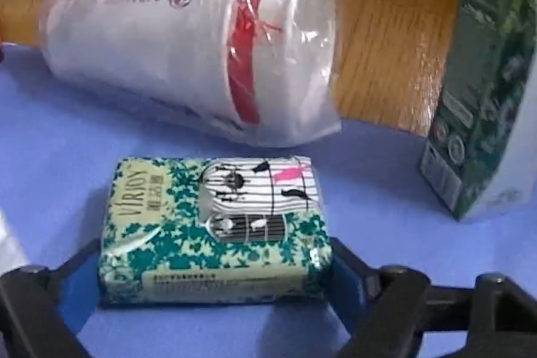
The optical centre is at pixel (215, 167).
Taking the camera as the origin, where is the small green floral tissue pack? Express it as x, y, z in m along x forward, y left, z up. (0.128, 0.002, -0.027)
